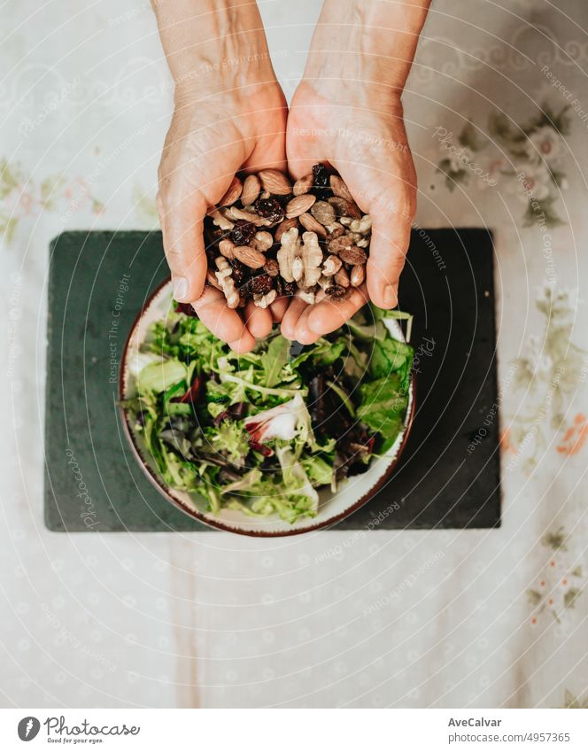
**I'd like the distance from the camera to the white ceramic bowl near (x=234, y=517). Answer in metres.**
approx. 0.629 m

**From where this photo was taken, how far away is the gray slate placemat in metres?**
approx. 0.680 m

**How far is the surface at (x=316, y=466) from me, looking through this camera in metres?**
approx. 0.630 m

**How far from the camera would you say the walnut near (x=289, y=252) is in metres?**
approx. 0.608 m

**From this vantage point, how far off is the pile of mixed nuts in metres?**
approx. 0.608 m

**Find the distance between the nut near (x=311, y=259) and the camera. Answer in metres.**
approx. 0.607 m

